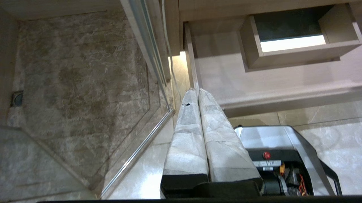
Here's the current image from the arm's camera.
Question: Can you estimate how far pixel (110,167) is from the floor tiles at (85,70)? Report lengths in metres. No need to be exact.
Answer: 0.56m.

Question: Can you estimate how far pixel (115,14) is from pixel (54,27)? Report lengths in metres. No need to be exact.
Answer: 0.37m.

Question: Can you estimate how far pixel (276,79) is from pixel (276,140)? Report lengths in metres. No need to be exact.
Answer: 0.26m.

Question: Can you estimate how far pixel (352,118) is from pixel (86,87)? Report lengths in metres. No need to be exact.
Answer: 1.49m.

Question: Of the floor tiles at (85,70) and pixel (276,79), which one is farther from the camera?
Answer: The floor tiles at (85,70).

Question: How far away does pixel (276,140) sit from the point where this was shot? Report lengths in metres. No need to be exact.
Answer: 0.74m.

